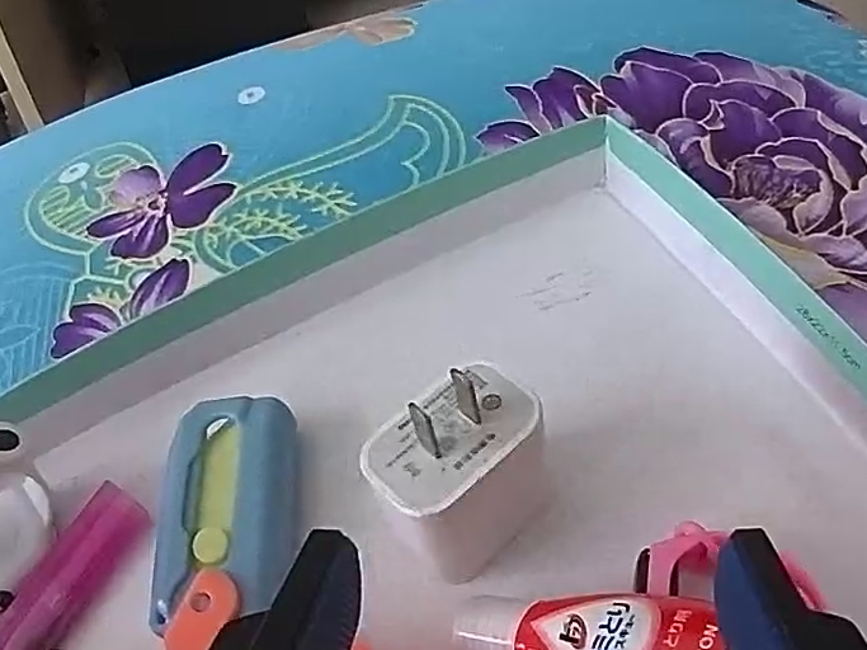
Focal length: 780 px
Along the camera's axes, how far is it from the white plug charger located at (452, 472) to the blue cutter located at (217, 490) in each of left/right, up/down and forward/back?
left 6.8 cm; down 1.1 cm; forward 2.8 cm
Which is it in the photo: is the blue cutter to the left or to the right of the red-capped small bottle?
left
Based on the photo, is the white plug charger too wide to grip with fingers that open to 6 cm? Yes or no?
no
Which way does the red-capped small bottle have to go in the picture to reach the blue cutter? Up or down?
up
